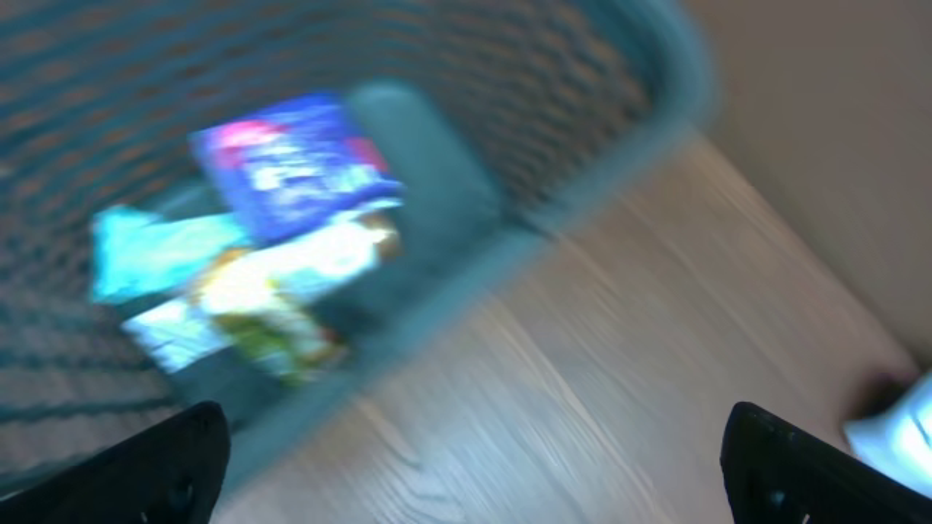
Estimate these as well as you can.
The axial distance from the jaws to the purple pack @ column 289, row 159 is 0.331 m.
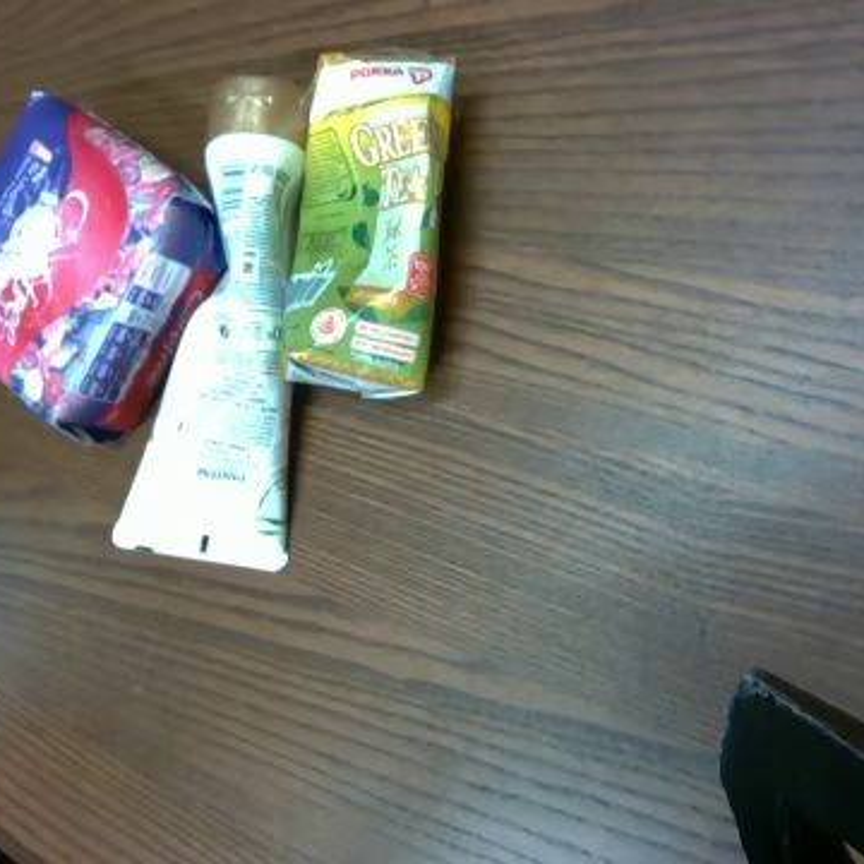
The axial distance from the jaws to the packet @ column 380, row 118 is 0.245 m.
